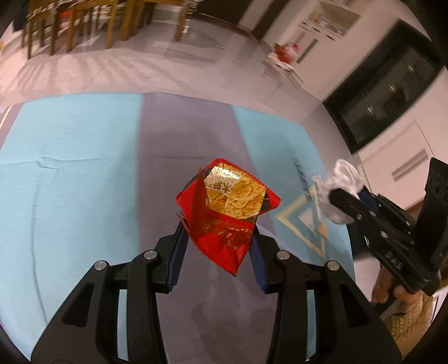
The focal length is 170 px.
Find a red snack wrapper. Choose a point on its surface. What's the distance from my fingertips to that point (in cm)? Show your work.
Where the fingertips would meet: pixel (217, 224), depth: about 13.1 cm
Red snack wrapper: pixel (224, 221), depth: about 10.1 cm
Ahead = object depth - fingertip depth = 10.1 - 13.1 = -3.0 cm
Right of the fingertips: about 0.4 cm
Down from the fingertips: about -1.0 cm
Straight-line distance = sqrt(ahead^2 + right^2 + down^2) = sqrt((-3.0)^2 + 0.4^2 + (-1.0)^2) = 3.2 cm
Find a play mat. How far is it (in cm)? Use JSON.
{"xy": [70, 168], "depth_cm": 14.0}
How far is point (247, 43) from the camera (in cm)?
196.3
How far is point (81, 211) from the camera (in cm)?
13.0
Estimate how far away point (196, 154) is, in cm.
21.5
